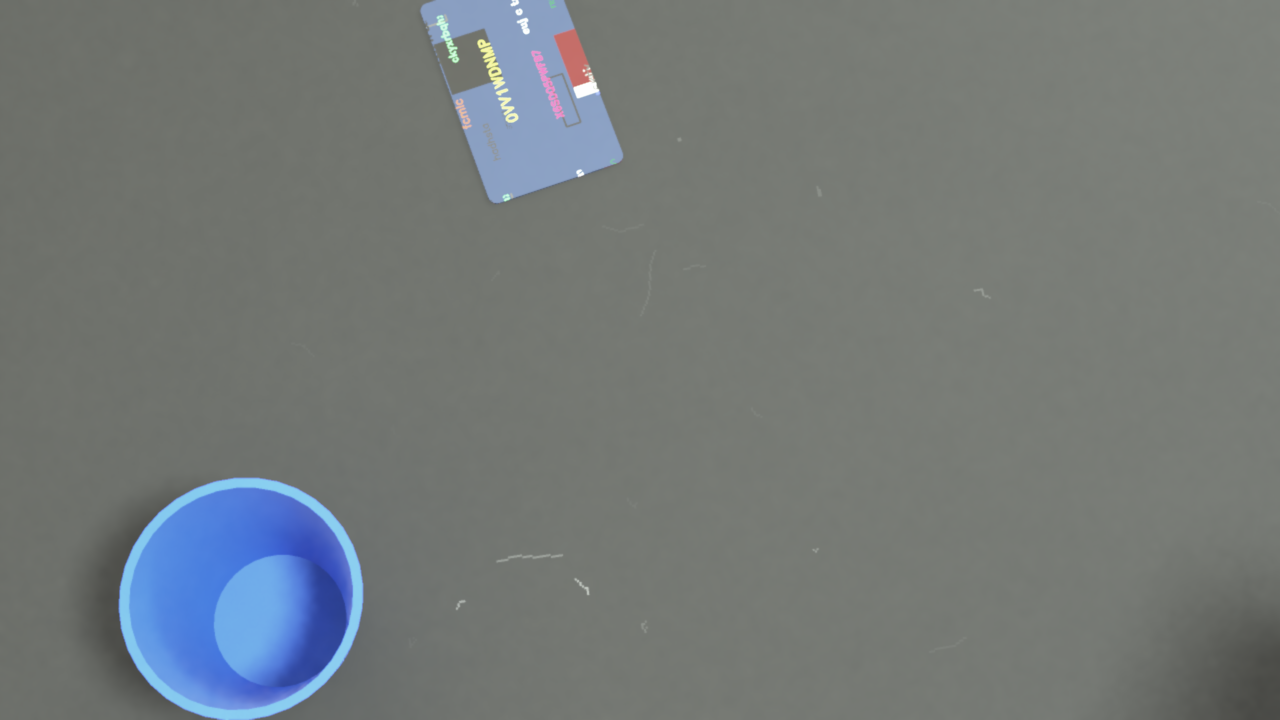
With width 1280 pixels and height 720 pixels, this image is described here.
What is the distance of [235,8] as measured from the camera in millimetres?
698

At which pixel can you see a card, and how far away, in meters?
(521, 92), 0.694 meters

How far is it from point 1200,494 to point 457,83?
12.56 inches

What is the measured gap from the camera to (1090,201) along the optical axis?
2.277 feet

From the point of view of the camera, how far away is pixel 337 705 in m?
0.638

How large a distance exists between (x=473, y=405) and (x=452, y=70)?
0.132m

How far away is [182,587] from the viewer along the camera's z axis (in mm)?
605

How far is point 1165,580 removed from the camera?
2.169ft

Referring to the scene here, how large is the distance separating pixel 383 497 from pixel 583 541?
74mm

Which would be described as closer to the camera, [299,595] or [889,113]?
[299,595]

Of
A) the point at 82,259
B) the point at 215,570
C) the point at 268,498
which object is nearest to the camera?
the point at 268,498

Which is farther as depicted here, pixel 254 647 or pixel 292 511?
pixel 254 647

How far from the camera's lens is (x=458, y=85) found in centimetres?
69.3

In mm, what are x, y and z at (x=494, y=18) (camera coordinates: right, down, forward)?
(-56, -132, 700)

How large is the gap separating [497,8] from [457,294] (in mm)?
116

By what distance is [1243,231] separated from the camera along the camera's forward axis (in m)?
0.694

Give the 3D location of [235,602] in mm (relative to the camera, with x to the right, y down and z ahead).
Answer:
(-143, 86, 641)

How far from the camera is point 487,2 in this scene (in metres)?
0.702
